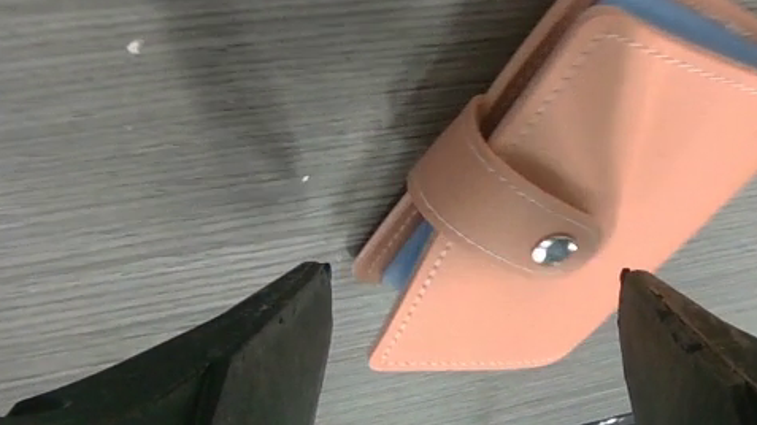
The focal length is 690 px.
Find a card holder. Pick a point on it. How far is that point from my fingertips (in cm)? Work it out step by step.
Where the fingertips would meet: pixel (472, 273), depth ≈ 14.9 cm
Card holder: pixel (589, 162), depth ≈ 14.0 cm
Ahead = object depth - fingertip depth = 14.0 - 14.9 = -0.9 cm
Right of the fingertips ≈ 2.4 cm
Down from the fingertips ≈ -2.4 cm
Straight-line distance = √(ahead² + right² + down²) = √((-0.9)² + 2.4² + (-2.4)²) = 3.5 cm
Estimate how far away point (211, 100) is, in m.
0.132
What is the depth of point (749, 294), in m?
0.256
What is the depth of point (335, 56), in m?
0.132
